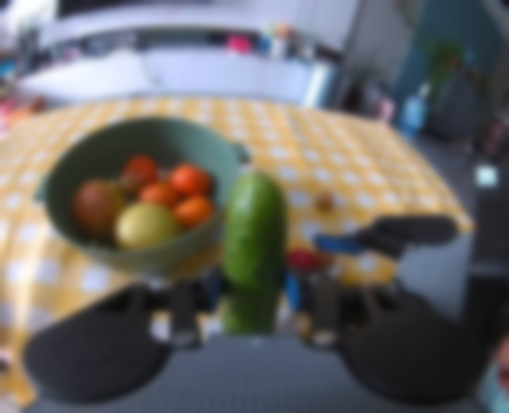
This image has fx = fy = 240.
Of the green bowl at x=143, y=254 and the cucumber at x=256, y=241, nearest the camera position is the cucumber.
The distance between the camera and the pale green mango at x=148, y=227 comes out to 182mm.
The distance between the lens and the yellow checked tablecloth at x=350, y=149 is 475mm.
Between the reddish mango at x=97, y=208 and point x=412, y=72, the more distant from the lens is point x=412, y=72.
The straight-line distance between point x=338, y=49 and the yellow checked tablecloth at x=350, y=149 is 1852mm.
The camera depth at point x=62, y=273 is 182mm.
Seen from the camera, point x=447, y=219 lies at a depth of 151mm.
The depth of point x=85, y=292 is 181mm.
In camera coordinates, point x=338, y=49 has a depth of 1659mm.
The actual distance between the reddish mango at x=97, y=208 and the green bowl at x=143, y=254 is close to 90mm.
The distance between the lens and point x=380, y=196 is 379mm.
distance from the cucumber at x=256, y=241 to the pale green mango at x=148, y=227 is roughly 115mm
